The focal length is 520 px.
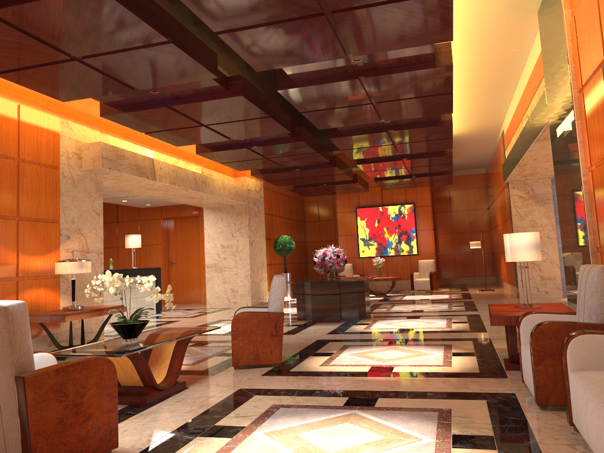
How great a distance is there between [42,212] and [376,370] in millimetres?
5188

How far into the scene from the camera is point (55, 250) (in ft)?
24.9

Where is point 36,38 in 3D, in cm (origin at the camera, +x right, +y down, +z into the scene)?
(-249, -156, 489)

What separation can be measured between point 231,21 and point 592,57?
331cm

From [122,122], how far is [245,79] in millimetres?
2108

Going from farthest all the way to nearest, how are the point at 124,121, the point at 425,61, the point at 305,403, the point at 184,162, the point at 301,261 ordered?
the point at 301,261 → the point at 184,162 → the point at 124,121 → the point at 425,61 → the point at 305,403

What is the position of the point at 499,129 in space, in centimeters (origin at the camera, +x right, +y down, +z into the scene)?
(501, -193, 1324)

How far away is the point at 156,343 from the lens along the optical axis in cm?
428

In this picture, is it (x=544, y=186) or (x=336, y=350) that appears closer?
(x=336, y=350)

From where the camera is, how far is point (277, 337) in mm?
5551

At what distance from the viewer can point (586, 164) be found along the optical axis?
208 inches

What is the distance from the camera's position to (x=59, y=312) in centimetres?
682

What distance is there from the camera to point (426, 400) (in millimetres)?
3983

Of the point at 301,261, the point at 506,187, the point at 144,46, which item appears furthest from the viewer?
the point at 301,261

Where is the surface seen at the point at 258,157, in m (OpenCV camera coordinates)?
(-0.90, -0.99, 10.73)

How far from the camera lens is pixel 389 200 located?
17.8 m

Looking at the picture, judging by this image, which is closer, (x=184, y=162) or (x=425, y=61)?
(x=425, y=61)

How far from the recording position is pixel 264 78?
8.68 metres

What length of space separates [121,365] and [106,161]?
4.84 meters

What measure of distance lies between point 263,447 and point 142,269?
9930mm

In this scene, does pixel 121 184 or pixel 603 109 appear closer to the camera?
pixel 603 109

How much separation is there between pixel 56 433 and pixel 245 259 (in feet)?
36.7

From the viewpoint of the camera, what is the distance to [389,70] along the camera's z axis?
20.7 feet
